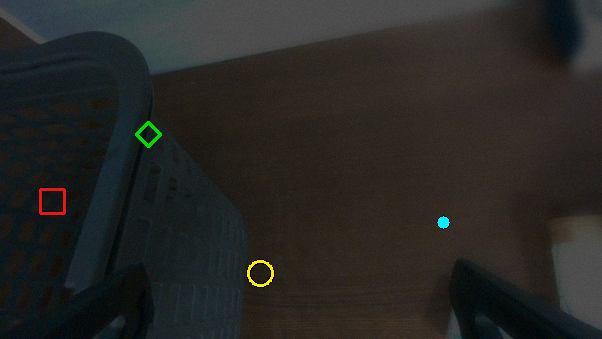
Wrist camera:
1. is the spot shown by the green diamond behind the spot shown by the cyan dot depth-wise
no
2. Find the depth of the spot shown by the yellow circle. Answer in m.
The z-distance from the camera to the spot shown by the yellow circle is 0.399 m.
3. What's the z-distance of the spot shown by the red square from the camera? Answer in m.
Relative to the camera, the spot shown by the red square sits at a depth of 0.396 m.
